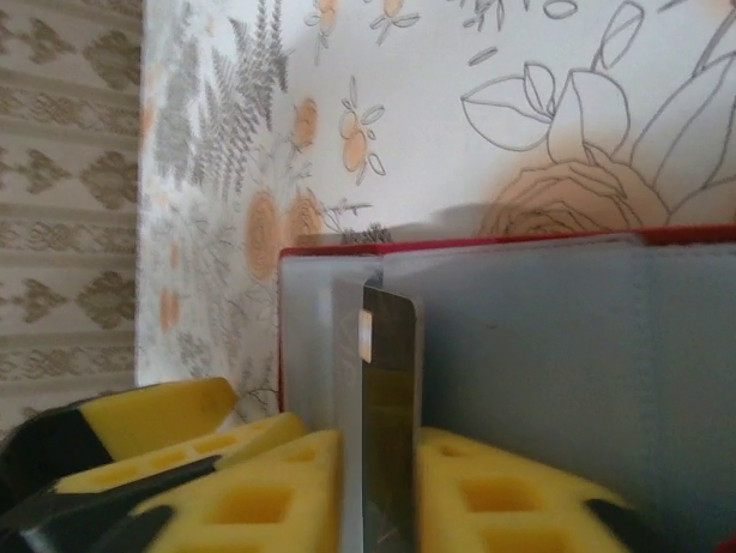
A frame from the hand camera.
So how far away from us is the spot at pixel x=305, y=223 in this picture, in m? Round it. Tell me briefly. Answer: Along the camera's viewing axis, the spot at pixel x=305, y=223 is 0.17 meters out.
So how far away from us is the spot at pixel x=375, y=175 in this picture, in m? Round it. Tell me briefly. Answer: Along the camera's viewing axis, the spot at pixel x=375, y=175 is 0.13 meters out.
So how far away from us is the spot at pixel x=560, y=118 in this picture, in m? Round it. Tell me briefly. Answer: Along the camera's viewing axis, the spot at pixel x=560, y=118 is 0.08 meters out.
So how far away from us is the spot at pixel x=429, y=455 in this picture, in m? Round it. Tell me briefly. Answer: Along the camera's viewing axis, the spot at pixel x=429, y=455 is 0.08 meters out.
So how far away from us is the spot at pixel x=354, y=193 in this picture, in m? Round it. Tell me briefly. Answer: Along the camera's viewing axis, the spot at pixel x=354, y=193 is 0.14 meters out.
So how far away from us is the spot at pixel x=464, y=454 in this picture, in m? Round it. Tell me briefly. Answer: Along the camera's viewing axis, the spot at pixel x=464, y=454 is 0.08 meters out.
